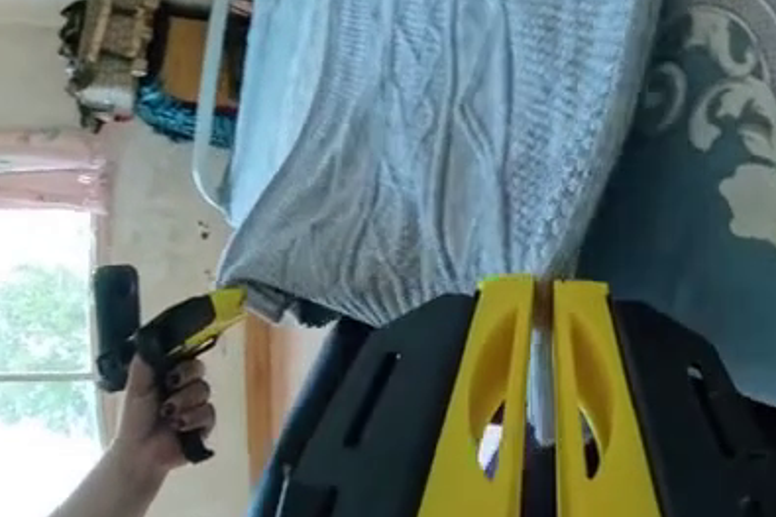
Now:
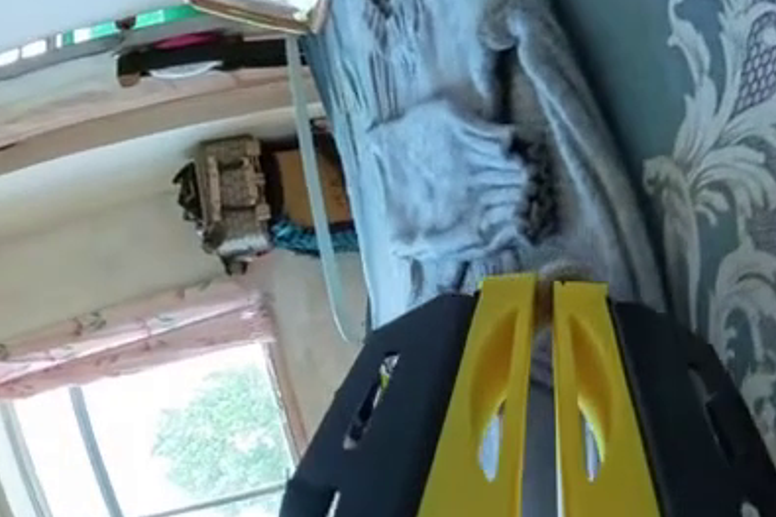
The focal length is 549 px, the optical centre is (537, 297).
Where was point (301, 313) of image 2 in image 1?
[140, 194]
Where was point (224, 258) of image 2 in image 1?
[83, 108]
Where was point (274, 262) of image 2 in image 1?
[130, 132]
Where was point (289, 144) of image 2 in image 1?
[193, 12]
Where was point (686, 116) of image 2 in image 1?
out of view
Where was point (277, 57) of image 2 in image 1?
out of view
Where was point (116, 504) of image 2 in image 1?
out of view
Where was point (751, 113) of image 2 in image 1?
out of view
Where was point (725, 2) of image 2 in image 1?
out of view
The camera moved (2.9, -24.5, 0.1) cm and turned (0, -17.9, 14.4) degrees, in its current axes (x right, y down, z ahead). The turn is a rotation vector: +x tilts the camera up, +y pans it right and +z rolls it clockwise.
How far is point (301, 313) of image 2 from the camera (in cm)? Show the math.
Match in image 1: (140, 194)
Lens distortion: too large to triangulate
Estimated depth ~ 374.1 cm
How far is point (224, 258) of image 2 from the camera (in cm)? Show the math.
Match in image 1: (83, 108)
Lens distortion: too large to triangulate
Estimated depth ~ 297.4 cm
